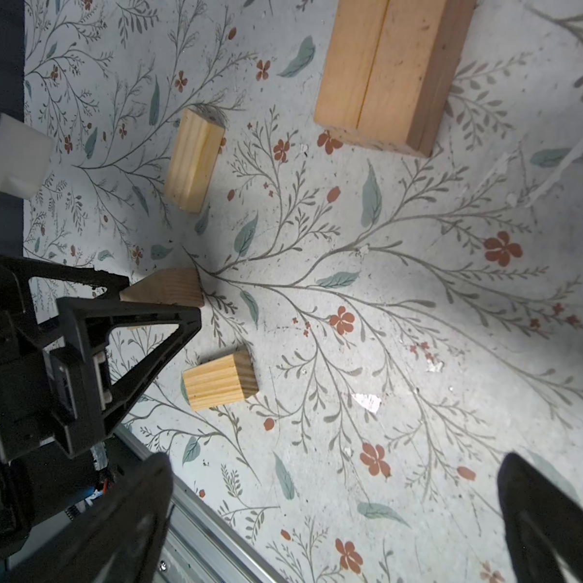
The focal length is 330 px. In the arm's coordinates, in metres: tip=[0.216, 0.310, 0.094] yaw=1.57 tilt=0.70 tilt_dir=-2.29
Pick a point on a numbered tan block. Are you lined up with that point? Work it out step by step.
Numbered tan block: at (221, 381)
Where the gripper would land if it went straight down: (421, 385)
Error right in the picture ≈ -0.133 m
Error up in the picture ≈ -0.015 m
Picture right, in the arm's axes = (cos(yaw), sin(yaw)) = (cos(1.57), sin(1.57)) = (0.001, 1.000)
Picture up, in the arm's axes = (-sin(yaw), cos(yaw)) = (-1.000, 0.001)
Move = error right × picture right + error up × picture up = -0.133 × (0.001, 1.000) + (-0.015) × (-1.000, 0.001) = (0.015, -0.133) m
Goal = tip + move = (0.216, 0.310) + (0.015, -0.133) = (0.231, 0.177) m
Length of the move = √(0.015² + (-0.133)²) = 0.134 m
Lined up (within 0.02 m)? 0.134 ≥ 0.02, so no
